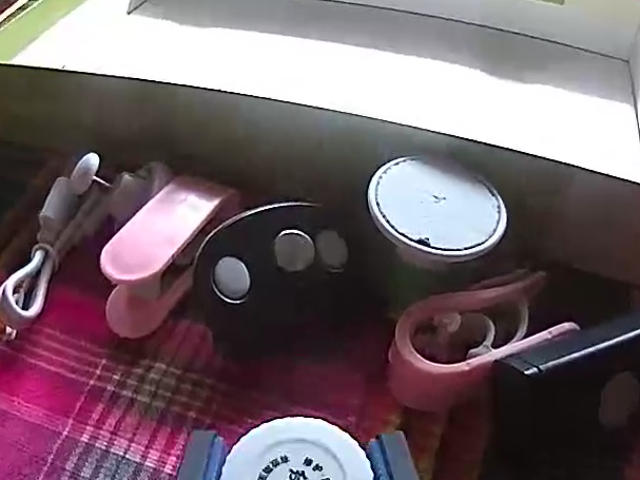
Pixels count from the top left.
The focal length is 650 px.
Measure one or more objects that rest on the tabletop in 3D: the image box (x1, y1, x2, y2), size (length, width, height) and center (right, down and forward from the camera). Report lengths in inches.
- black oval device: [193, 201, 357, 357]; [1.6, 1.1, 1.0]; [-0.5, 0.4, 6.3] in

